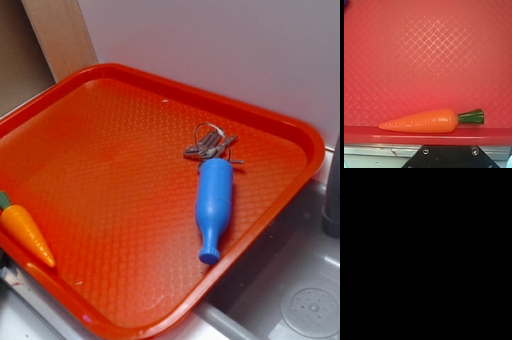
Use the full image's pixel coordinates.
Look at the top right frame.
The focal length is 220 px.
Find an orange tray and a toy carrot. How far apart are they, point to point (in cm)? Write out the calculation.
Orange tray: at (482, 15), depth: about 30.9 cm
Toy carrot: at (429, 120), depth: about 27.8 cm
Offset across the image: about 16.2 cm
Depth offset = 30.9 - 27.8 = 3.1 cm
Straight-line distance = sqrt(offset across the image^2 + depth offset^2) = sqrt(16.2^2 + 3.1^2) = 16.5 cm
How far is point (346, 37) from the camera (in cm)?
30.8
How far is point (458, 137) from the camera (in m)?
0.28
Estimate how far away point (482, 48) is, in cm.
30.4
